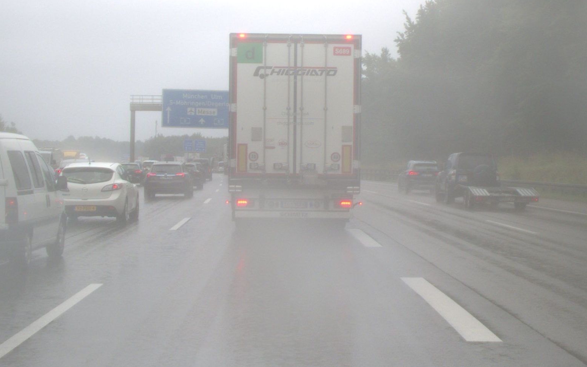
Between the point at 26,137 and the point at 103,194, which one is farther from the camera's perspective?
the point at 103,194

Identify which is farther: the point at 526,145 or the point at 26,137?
the point at 526,145

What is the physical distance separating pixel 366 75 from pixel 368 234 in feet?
10.1

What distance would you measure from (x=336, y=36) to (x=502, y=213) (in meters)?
15.9

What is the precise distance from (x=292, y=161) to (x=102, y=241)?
6324mm

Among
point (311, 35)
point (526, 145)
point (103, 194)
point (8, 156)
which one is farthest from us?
point (526, 145)

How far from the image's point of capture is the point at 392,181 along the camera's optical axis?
2524cm

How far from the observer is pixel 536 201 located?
130 ft

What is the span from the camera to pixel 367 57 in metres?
25.2

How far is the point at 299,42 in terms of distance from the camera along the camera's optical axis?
25.1 metres

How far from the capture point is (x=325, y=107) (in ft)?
83.0

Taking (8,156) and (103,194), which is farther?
(103,194)

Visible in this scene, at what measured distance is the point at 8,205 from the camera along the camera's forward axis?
16347 millimetres

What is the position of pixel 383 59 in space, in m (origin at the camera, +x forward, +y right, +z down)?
(25.25, 1.75, -2.40)

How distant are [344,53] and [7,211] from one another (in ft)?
34.3

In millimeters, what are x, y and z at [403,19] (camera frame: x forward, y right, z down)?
(25016, 2120, -3140)

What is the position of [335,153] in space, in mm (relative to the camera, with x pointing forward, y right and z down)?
(25332, 818, -574)

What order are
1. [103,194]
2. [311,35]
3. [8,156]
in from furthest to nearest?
[103,194], [311,35], [8,156]

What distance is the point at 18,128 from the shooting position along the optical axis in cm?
1645

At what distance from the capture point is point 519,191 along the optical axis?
3990 cm

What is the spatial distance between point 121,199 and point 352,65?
7240 mm

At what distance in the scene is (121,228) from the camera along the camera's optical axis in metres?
29.6

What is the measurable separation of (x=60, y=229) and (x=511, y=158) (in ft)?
82.6
